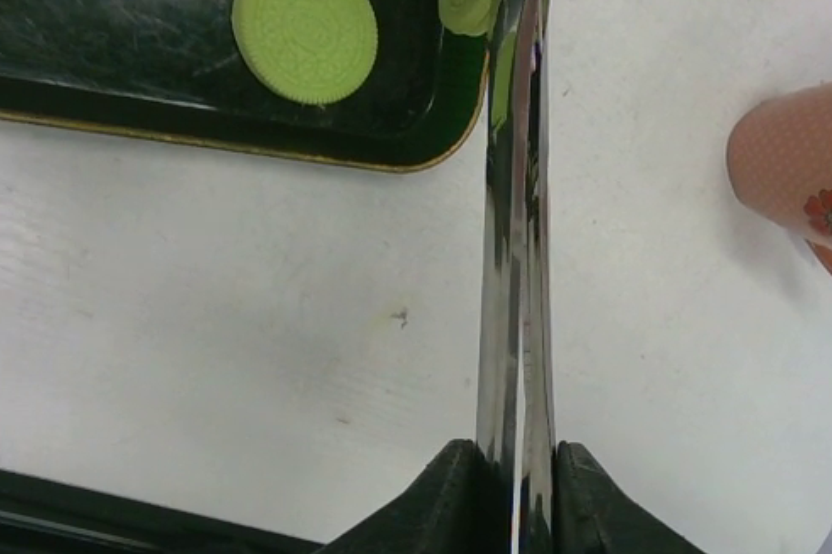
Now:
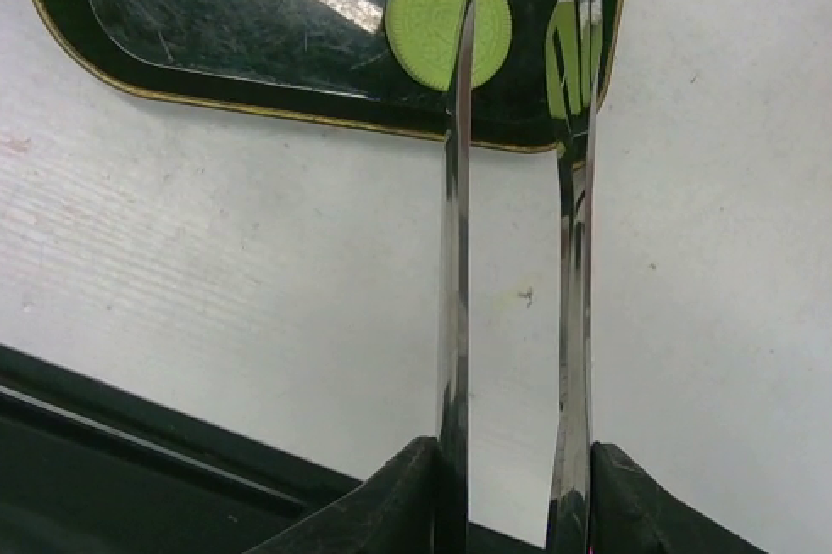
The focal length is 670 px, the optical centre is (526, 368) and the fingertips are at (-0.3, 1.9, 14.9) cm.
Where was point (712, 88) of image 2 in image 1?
[584, 102]
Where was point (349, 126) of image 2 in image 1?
[196, 144]
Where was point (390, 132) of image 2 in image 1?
[244, 151]
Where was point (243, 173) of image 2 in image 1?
[64, 194]
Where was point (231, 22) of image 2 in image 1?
[36, 15]
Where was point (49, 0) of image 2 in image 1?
out of view
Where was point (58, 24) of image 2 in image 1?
out of view
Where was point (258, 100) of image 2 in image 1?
[82, 115]
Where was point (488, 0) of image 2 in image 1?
[351, 5]
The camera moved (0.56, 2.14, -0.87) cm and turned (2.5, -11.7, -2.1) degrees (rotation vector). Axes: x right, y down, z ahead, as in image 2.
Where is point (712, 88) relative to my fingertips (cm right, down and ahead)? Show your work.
Same point in image 1: (584, 102)
Lens distortion: small
Without the rotation = (584, 102) rotated by (-2.5, 11.7, 2.1) degrees = (734, 130)
Parallax in y = 130 - 88 = 42 px
Pixels from centre = 130 - 368 = -238 px
Depth = (focal length * move down - pixels from centre * move ahead) / parallax = (670 * 2.14 - (-238) * (-0.87)) / 42 = (1433.8 - 207.06) / 42 = 1226.74 / 42 = 29.2 cm
Right of the camera = (x - centre x) * depth / focal length = (712 - 526) * 29.2 / 670 = 8.1 cm
Down from the camera = (y - centre y) * depth / focal length = (88 - 368) * 29.2 / 670 = -12.2 cm
From the fingertips = (right, down, depth) - fingertips = (8.1, -12.2, 29.2) - (-0.3, 1.9, 14.9) = (8.4, -14.1, 14.3) cm
Between the fingers? no
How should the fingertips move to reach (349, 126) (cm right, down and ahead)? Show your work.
Same point in image 1: (196, 144)
Lens distortion: small
Without the rotation = (196, 144) rotated by (-2.5, 11.7, 2.1) degrees = (362, 182)
Parallax in y = 182 - 126 = 56 px
Pixels from centre = 182 - 368 = -186 px
Depth = (focal length * move down - pixels from centre * move ahead) / parallax = (670 * 2.14 - (-186) * (-0.87)) / 56 = (1433.8 - 161.82) / 56 = 1271.98 / 56 = 22.7 cm
Right of the camera = (x - centre x) * depth / focal length = (349 - 526) * 22.7 / 670 = -6.0 cm
Down from the camera = (y - centre y) * depth / focal length = (126 - 368) * 22.7 / 670 = -8.2 cm
From the fingertips = (right, down, depth) - fingertips = (-6.0, -8.2, 22.7) - (-0.3, 1.9, 14.9) = (-5.7, -10.1, 7.8) cm
Between the fingers? no
